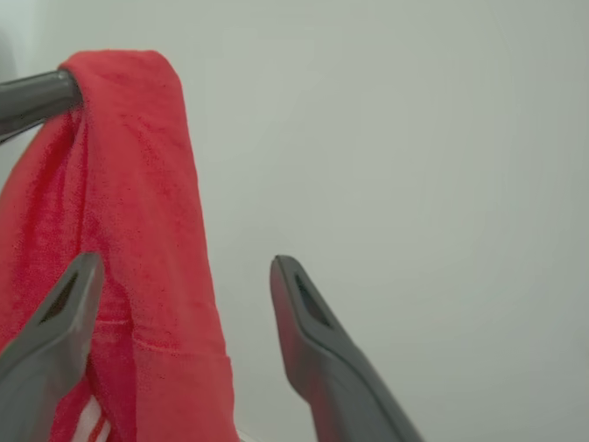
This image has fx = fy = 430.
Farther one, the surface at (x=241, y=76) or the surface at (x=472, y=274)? the surface at (x=241, y=76)
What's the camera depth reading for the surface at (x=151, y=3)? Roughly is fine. ~72 centimeters
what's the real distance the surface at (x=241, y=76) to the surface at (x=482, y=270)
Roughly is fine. ~43 centimeters
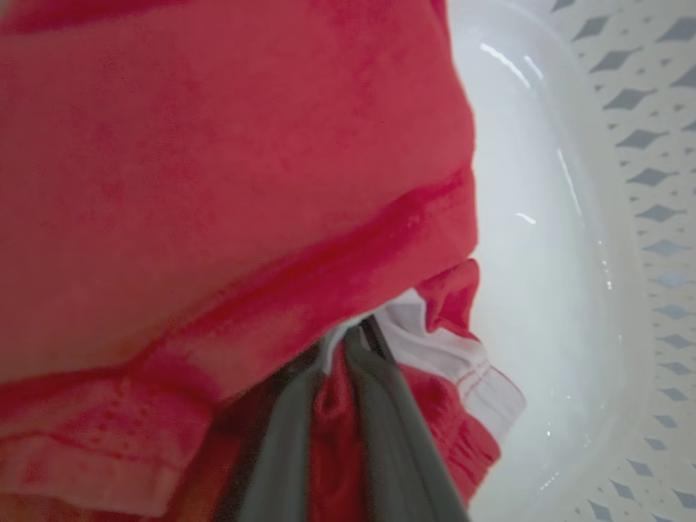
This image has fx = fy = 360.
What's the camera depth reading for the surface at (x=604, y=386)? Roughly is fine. ~14 centimeters
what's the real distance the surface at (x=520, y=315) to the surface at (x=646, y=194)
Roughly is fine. ~5 centimeters
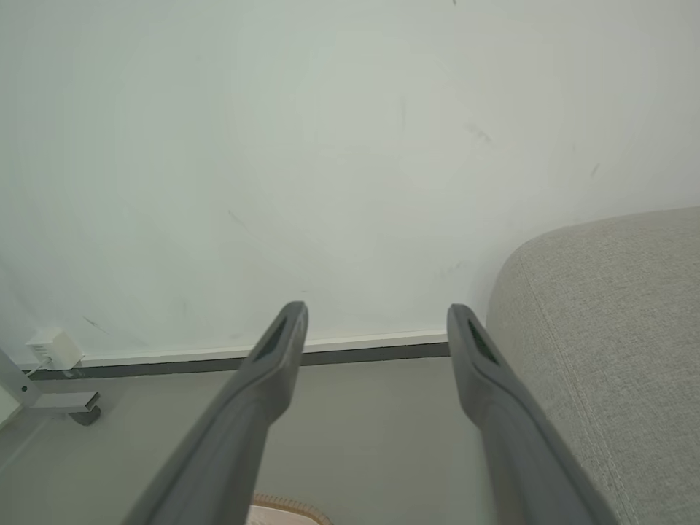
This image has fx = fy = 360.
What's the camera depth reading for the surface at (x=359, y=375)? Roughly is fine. ~75 centimeters
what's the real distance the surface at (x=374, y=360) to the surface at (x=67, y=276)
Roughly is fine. ~70 centimeters
